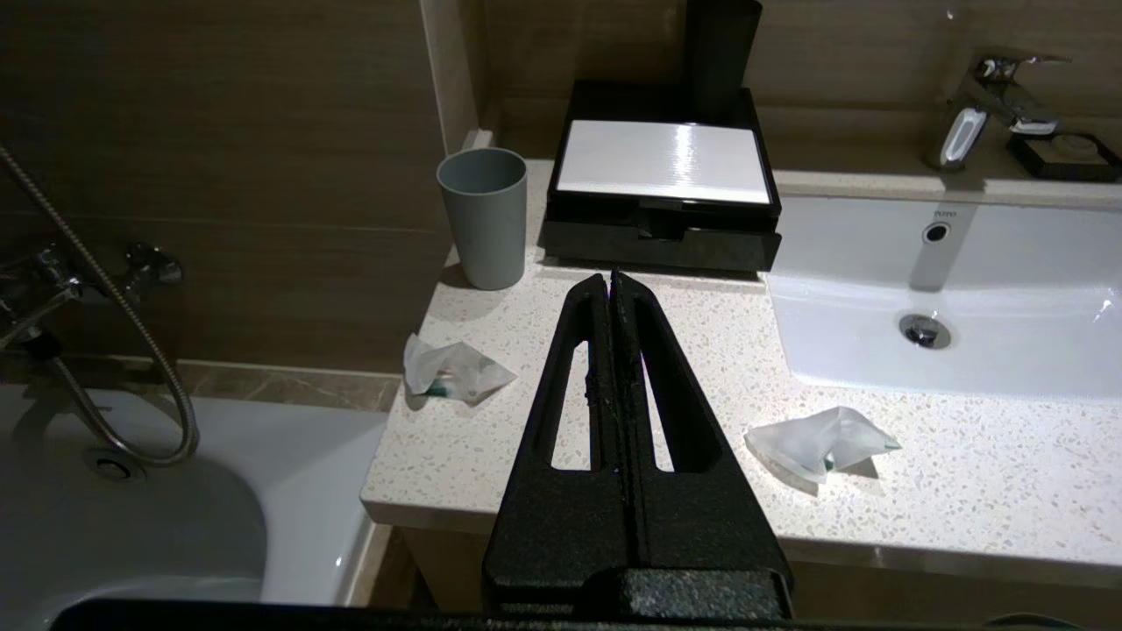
Q1. To check whether a tray fits between them, you run a ruler from the grey cup near (x=483, y=216) toward the bathtub near (x=131, y=527). Which way in the picture does it point, right or left?
A1. Left

Q2. With x increasing rightward in the image, would sorting the list [the grey cup near (x=483, y=216), the bathtub near (x=131, y=527)] by descending x leave it unchanged?
A2. Yes

Q3. If the robot must leave behind whichever item appears nearer the top of the photo, which of the grey cup near (x=483, y=216) or the bathtub near (x=131, y=527) does it take?
A3. The bathtub

